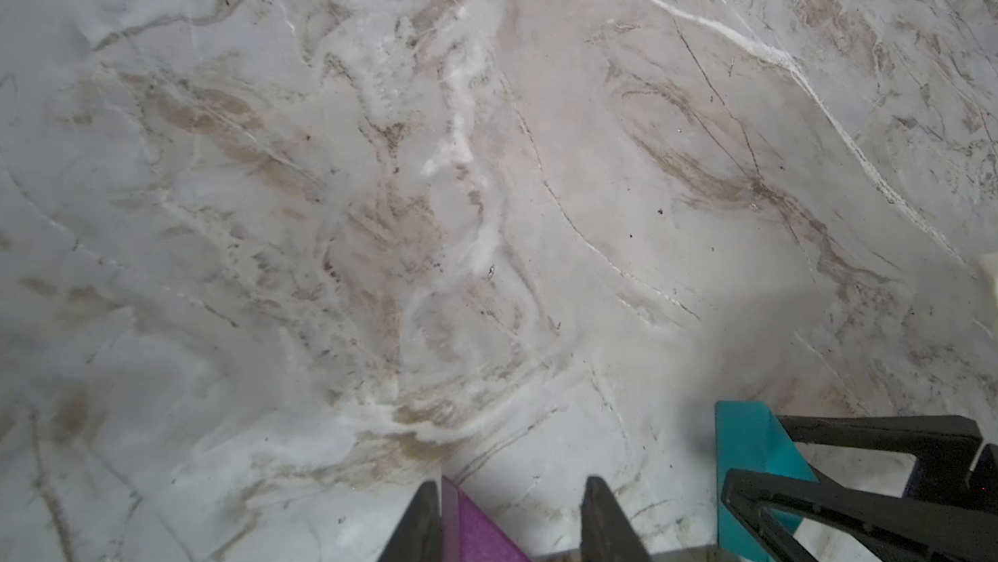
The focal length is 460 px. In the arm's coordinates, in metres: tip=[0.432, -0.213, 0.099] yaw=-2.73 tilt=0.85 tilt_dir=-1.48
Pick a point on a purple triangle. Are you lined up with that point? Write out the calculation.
Purple triangle: at (487, 561)
Going straight down, the gripper lands at: (434, 461)
Gap right in the picture ≈ 0.013 m
Gap up in the picture ≈ -0.025 m
Picture right, in the arm's axes = (cos(yaw), sin(yaw)) = (cos(-2.73), sin(-2.73)) = (-0.916, -0.400)
Picture up, in the arm's axes = (-sin(yaw), cos(yaw)) = (0.400, -0.916)
Move = gap right × picture right + gap up × picture up = 0.013 × (-0.916, -0.400) + (-0.025) × (0.400, -0.916) = (-0.022, 0.018) m
New position = tip + move = (0.432, -0.213) + (-0.022, 0.018) = (0.410, -0.195) m
Distance to move = √((-0.022)² + 0.018²) = 0.028 m
Lined up (within 0.02 m)? 0.028 ≥ 0.02, so no
